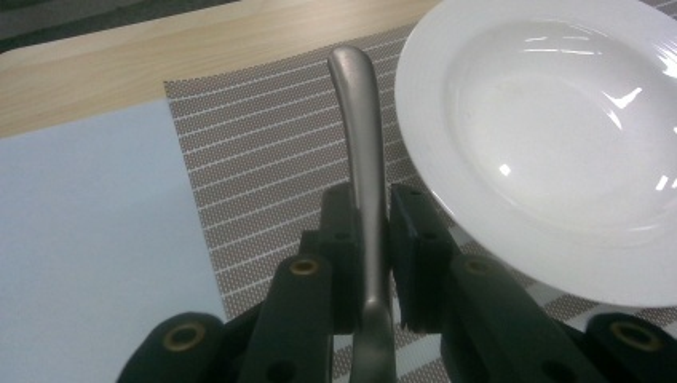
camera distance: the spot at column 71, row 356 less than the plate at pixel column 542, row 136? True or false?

True.

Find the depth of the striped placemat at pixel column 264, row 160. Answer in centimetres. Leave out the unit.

20.8

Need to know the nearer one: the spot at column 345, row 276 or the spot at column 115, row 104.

spot at column 345, row 276

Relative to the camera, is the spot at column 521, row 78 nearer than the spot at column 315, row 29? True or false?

True.

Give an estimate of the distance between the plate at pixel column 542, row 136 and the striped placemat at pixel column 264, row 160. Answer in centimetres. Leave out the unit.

17.3

